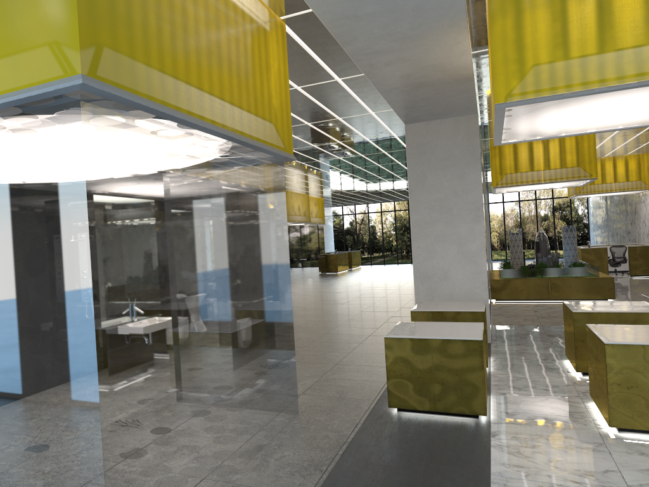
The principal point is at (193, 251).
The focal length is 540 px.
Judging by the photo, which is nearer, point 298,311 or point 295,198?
point 298,311

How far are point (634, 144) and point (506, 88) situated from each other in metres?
22.1

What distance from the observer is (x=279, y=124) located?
7769mm

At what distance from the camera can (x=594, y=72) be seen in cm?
619

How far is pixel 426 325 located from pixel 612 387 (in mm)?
2517

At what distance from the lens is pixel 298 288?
3028 cm

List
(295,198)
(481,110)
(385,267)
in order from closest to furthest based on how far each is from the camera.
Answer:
(481,110), (295,198), (385,267)

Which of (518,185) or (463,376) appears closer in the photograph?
(463,376)

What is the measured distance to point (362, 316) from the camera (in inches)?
711

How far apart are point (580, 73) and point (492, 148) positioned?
14.6 meters

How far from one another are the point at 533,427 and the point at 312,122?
9.99 meters

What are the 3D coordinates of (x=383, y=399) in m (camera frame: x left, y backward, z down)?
(-3.08, -8.75, 2.38)

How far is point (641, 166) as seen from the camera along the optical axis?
25.9 m

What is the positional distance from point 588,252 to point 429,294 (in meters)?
19.4

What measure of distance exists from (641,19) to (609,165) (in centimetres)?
2566

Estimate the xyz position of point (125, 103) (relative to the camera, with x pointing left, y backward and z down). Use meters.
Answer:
(0.57, -4.54, -1.24)

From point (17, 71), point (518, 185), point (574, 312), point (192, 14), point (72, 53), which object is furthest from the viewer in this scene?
point (518, 185)

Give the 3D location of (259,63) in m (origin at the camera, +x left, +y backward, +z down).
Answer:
(-0.89, -7.18, -2.50)

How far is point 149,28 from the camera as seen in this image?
482 centimetres

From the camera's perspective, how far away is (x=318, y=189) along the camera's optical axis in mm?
34484

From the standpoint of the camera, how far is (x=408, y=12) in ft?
21.9

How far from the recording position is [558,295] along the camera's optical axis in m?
18.8

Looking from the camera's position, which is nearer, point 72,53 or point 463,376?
point 72,53
